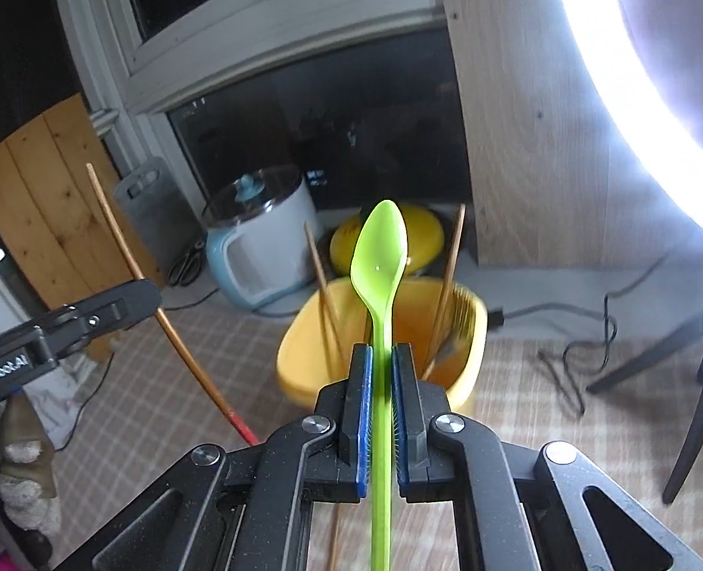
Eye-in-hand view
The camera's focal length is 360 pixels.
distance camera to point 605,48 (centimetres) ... 12
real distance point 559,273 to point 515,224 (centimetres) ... 9
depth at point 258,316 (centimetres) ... 52
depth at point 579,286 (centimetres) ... 39
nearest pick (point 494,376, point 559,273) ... point 494,376
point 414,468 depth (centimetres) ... 7
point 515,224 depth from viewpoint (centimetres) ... 41
